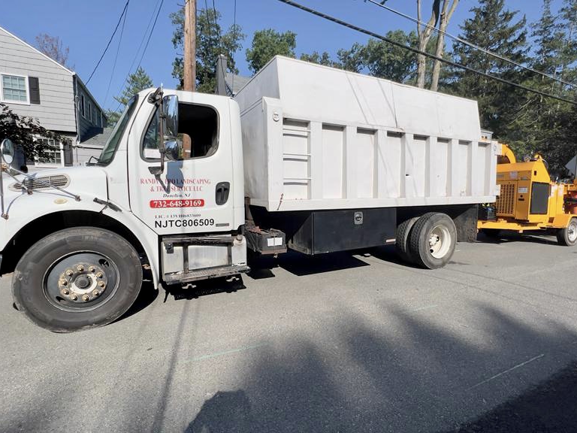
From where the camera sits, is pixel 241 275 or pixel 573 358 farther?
pixel 241 275

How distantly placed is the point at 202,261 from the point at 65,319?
146cm

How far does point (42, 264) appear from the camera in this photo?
3.66m

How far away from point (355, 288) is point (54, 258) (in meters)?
3.71

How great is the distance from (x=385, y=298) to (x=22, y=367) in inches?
153

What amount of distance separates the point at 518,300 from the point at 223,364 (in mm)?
3920

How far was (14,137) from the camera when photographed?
9.72m

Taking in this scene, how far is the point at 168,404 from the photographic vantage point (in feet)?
8.38

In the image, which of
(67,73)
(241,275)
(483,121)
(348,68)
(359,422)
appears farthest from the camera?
(348,68)

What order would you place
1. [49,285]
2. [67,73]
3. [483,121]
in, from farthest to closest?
[483,121]
[67,73]
[49,285]

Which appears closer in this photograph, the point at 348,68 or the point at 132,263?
the point at 132,263

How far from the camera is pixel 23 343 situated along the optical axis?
3.61 metres

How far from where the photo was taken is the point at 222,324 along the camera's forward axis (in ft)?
12.9

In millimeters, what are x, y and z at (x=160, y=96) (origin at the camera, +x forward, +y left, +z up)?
(3900, 1364, 1284)

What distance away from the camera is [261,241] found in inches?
187

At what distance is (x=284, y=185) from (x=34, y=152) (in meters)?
9.17

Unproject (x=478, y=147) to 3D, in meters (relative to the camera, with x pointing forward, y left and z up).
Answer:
(6.60, -3.64, 1.32)

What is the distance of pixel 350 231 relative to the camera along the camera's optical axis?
5.31 metres

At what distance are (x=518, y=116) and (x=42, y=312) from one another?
37.7 metres

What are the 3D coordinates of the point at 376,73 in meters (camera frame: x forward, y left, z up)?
(52.42, -13.17, 21.40)

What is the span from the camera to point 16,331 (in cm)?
388

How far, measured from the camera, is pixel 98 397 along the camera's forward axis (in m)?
2.67

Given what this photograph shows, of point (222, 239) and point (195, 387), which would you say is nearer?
point (195, 387)
